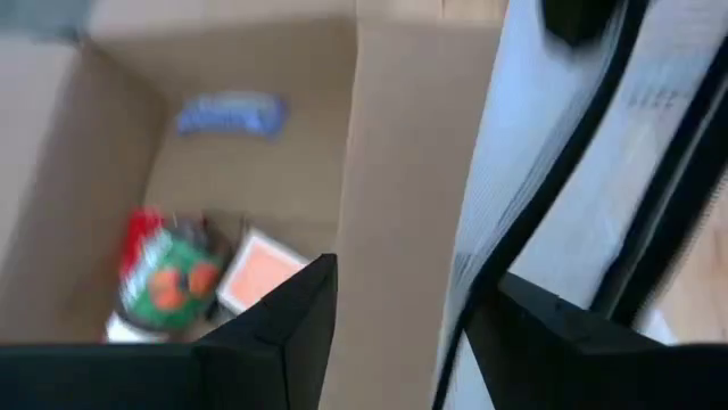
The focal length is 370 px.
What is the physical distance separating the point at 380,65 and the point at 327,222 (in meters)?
0.15

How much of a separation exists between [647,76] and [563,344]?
34.4cm

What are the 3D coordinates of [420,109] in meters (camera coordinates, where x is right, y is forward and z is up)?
(0.034, 0.232, 0.062)

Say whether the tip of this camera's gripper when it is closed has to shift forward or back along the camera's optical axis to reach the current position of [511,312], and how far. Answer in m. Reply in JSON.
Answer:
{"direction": "back", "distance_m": 0.035}

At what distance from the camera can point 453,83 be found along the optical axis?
0.767 ft

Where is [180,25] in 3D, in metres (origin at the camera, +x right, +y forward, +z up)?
(-0.156, 0.304, 0.152)

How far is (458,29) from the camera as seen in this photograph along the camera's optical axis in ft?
0.80

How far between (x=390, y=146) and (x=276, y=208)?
0.542 feet

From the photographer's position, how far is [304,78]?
1.149 feet

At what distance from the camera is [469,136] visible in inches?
8.79

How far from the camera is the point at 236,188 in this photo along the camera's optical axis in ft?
1.22

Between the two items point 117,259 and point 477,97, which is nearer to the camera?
point 477,97

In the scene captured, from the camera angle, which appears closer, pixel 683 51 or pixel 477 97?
pixel 477 97

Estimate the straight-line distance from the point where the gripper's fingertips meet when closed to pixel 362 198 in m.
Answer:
0.12

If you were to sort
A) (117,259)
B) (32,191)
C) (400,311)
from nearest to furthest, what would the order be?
1. (400,311)
2. (32,191)
3. (117,259)

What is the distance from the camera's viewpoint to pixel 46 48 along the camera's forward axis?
320 mm

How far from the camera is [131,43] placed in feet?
1.08

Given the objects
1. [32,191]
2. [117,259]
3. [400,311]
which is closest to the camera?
[400,311]

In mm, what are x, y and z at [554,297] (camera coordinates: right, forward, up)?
(39, 76, -18)

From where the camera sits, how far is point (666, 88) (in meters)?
0.30

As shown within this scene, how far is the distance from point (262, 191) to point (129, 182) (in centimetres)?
14.2

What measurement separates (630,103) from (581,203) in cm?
9.5

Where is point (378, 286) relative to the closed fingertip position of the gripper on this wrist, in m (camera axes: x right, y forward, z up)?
(-0.004, 0.100, -0.025)

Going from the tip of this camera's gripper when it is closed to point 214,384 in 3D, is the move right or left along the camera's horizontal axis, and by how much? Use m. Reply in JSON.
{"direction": "left", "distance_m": 0.025}

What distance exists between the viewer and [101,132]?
1.131ft

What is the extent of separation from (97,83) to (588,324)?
16.55 inches

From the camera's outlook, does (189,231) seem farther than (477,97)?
Yes
